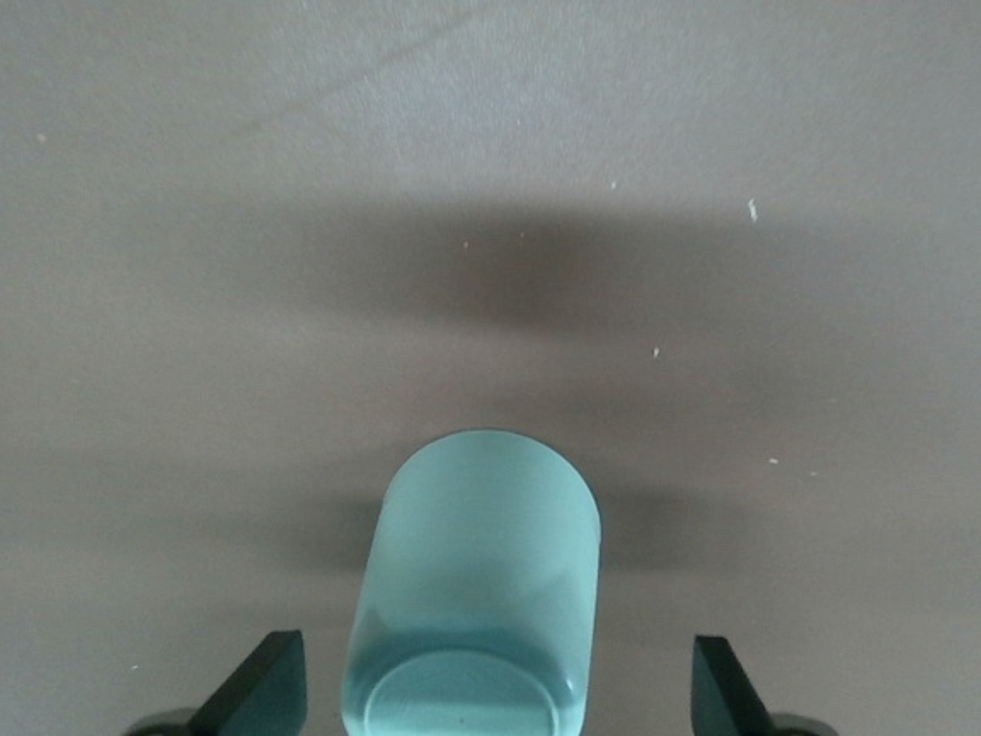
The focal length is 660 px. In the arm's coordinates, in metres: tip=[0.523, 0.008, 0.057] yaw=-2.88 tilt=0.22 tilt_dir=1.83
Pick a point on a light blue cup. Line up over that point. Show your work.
Light blue cup: at (464, 699)
Spot straight below the gripper: (505, 651)
Gap right in the picture ≈ -0.008 m
Gap up in the picture ≈ 0.005 m (measured in the arm's xy plane; from this camera angle, the point appears below the landing spot)
Picture right, in the arm's axes = (cos(yaw), sin(yaw)) = (cos(-2.88), sin(-2.88)) = (-0.966, -0.259)
Picture up, in the arm's axes = (-sin(yaw), cos(yaw)) = (0.259, -0.966)
Move = gap right × picture right + gap up × picture up = -0.008 × (-0.966, -0.259) + 0.005 × (0.259, -0.966) = (0.009, -0.003) m
Target = tip + move = (0.523, 0.008) + (0.009, -0.003) = (0.532, 0.005) m
Length of the move = √(0.009² + (-0.003)²) = 0.009 m
Already lined up (within 0.02 m)? 0.009 < 0.02, so yes
